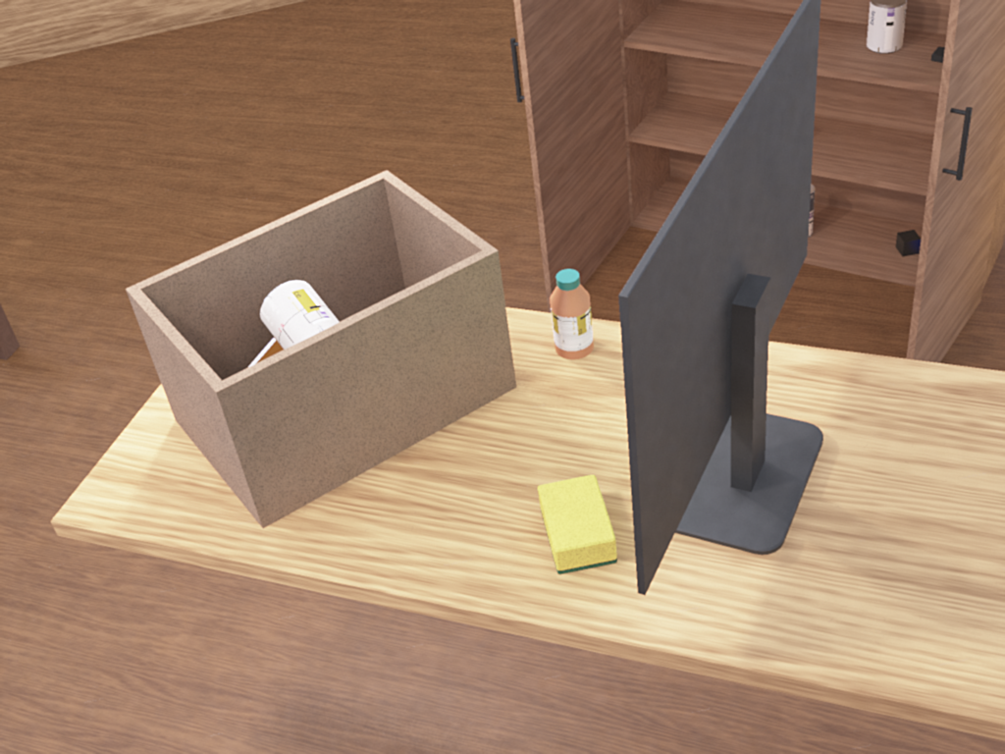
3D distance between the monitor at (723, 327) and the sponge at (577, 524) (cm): 29
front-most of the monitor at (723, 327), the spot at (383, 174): monitor at (723, 327)
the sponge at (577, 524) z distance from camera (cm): 142
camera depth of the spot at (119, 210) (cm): 357
